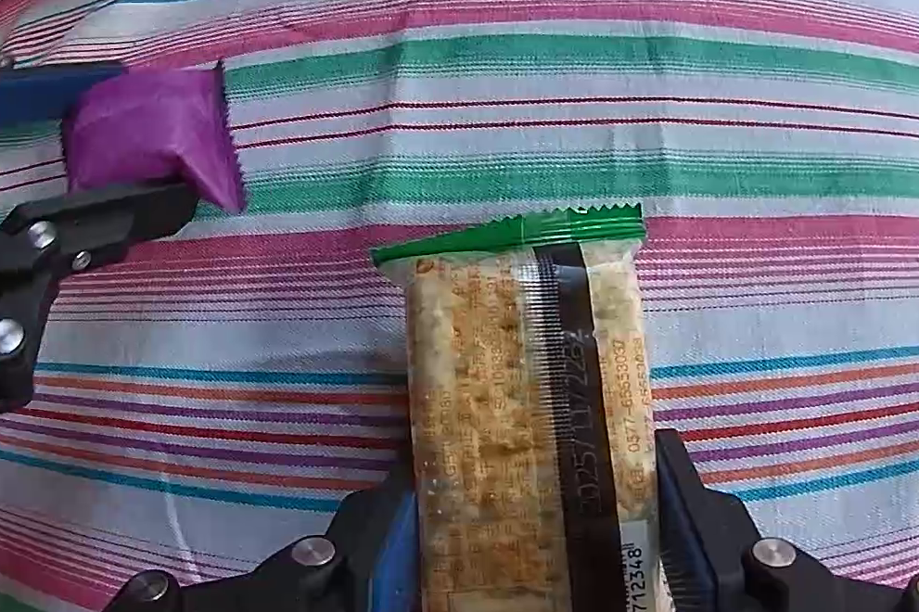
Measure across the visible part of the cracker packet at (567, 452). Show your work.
Real size ≈ 4.4 cm
Opposite edges: (415, 469), (653, 443)
Size in the image = √((653 − 415)² + (469 − 443)²) = 239 px
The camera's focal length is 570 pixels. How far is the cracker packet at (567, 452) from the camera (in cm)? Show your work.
Distance = focal length × real size / size in the image = 570 × 4.4 / 239 = 10.5 cm
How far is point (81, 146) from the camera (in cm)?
11.4
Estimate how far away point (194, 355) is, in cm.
13.1
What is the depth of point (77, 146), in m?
0.11
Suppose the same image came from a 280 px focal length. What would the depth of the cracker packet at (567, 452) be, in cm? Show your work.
Distance = focal length × real size / size in the image = 280 × 4.4 / 239 = 5.2 cm
